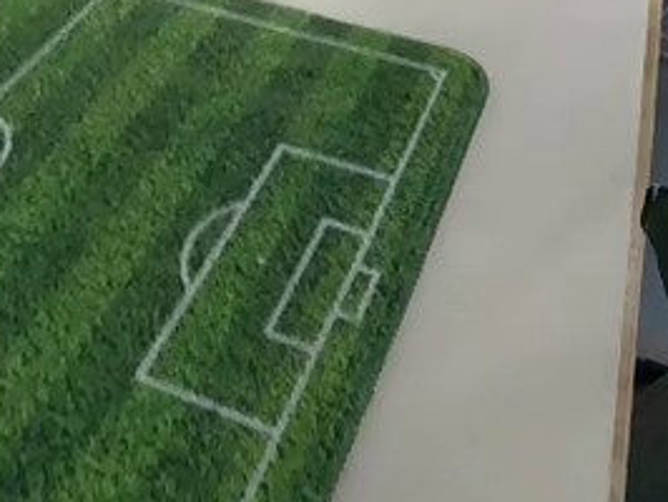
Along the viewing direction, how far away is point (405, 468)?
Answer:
188 millimetres
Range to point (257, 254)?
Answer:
219 millimetres
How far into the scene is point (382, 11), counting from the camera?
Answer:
297 millimetres
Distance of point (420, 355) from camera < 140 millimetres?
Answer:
No
